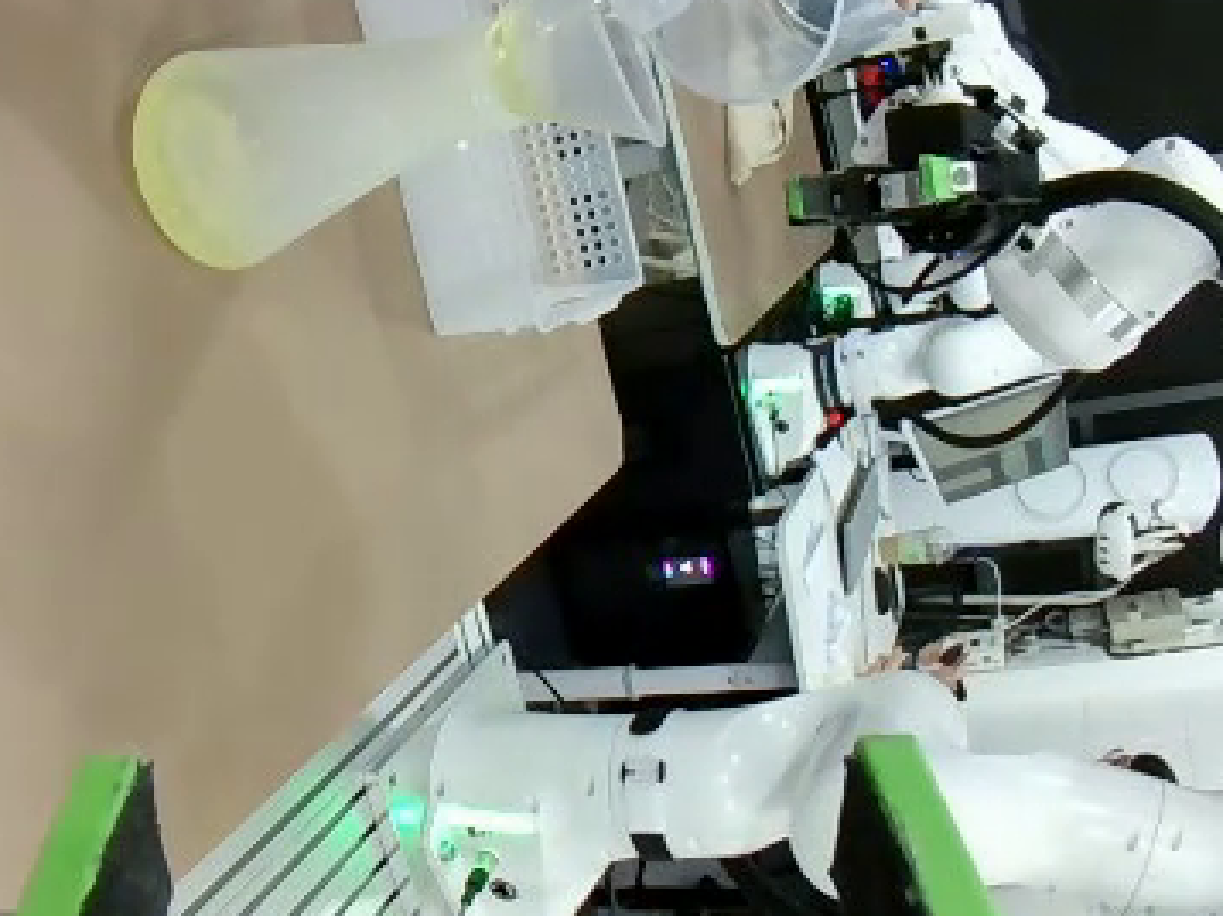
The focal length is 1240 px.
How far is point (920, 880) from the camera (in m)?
0.120
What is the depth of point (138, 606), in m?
0.497
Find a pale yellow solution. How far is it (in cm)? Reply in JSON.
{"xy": [230, 182], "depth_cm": 54.5}
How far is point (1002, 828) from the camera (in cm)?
72.7
